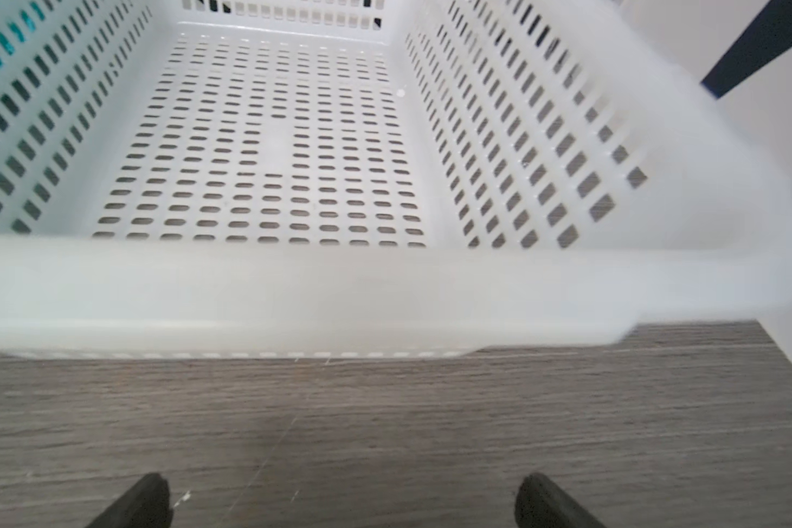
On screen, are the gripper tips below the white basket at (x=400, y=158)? Yes.
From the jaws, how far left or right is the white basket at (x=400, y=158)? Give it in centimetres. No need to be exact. I'd say 3 centimetres to the right.
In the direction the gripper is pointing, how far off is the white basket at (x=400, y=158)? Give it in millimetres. Still 174 millimetres.
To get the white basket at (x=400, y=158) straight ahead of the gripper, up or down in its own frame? Go up.
